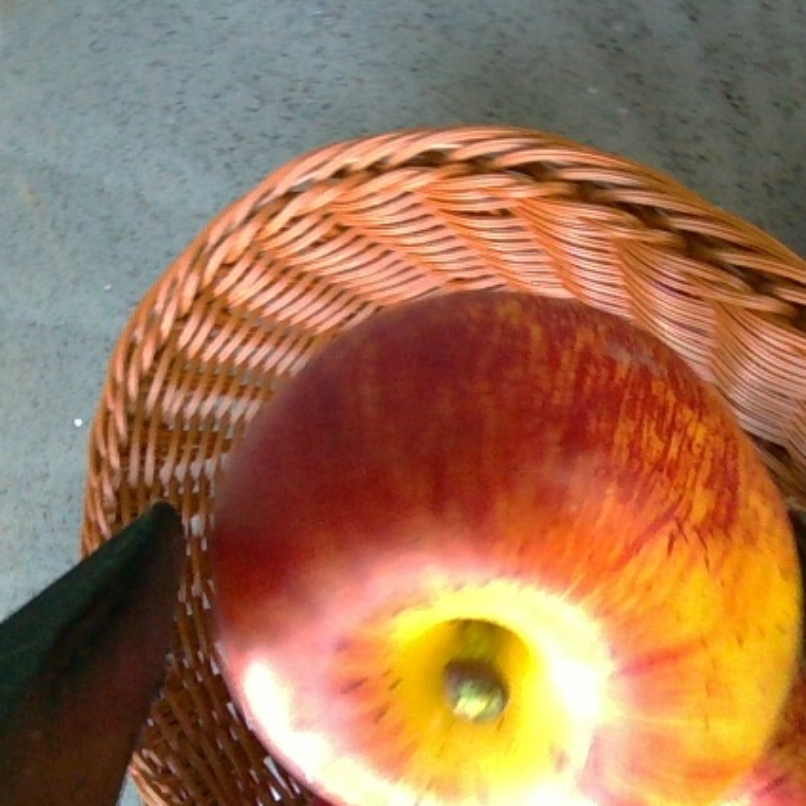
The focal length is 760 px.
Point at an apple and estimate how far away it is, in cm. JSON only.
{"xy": [507, 569], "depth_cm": 7.8}
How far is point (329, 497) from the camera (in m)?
0.083
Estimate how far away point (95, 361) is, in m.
0.354
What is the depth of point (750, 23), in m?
0.221
